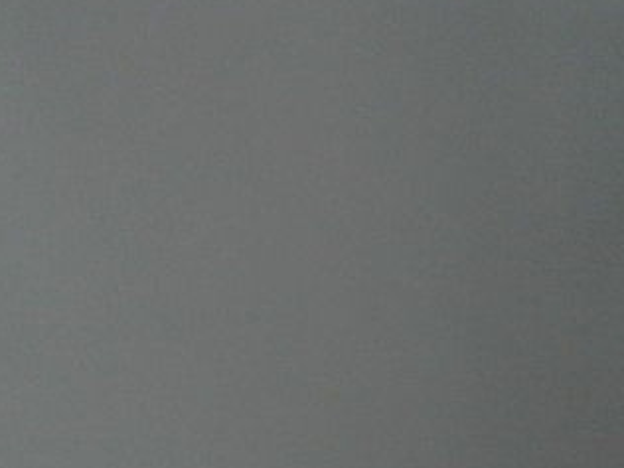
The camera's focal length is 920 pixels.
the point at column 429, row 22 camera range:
44.4 centimetres
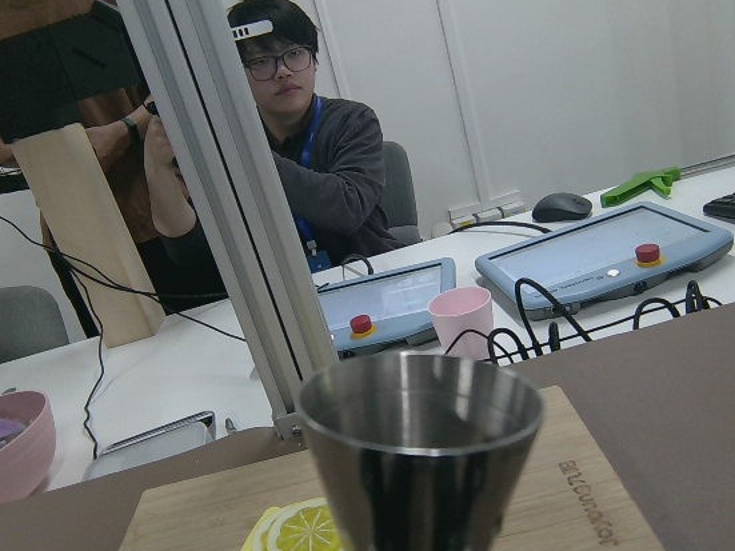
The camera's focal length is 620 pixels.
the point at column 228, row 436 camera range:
53.7 centimetres
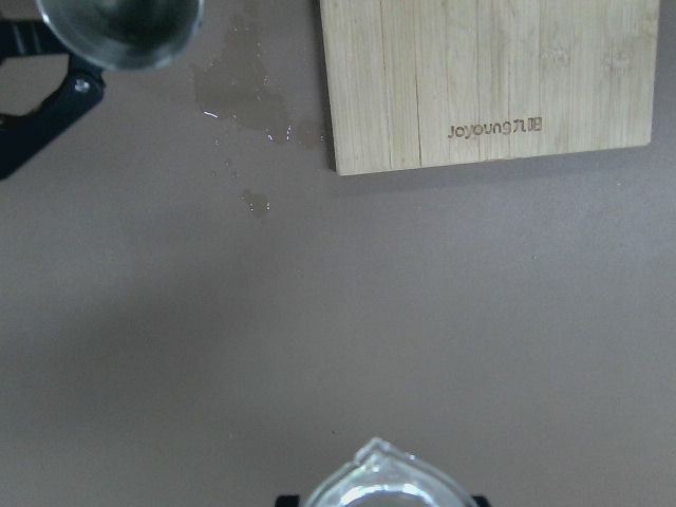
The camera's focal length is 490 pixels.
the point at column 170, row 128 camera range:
37.5 centimetres
